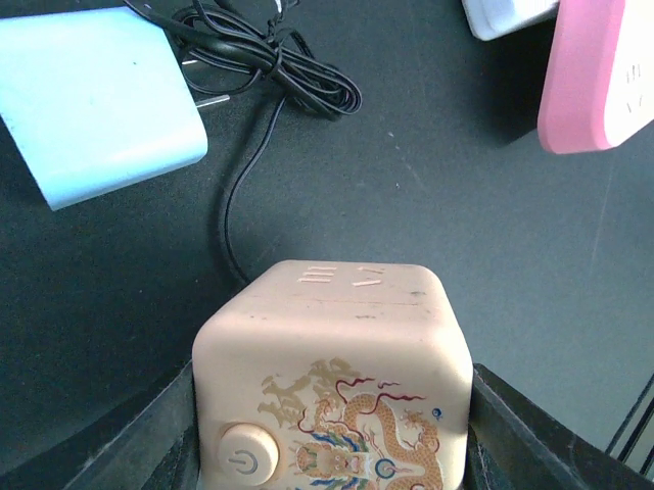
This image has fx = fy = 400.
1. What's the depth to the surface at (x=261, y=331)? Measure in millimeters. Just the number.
75
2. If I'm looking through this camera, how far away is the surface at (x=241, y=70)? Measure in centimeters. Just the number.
12.5
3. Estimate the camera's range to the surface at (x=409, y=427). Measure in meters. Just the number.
0.072
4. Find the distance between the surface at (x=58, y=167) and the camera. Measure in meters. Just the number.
0.092
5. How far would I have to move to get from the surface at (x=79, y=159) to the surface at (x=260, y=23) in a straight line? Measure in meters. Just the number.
0.089
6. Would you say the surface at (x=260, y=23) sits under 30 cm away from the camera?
yes
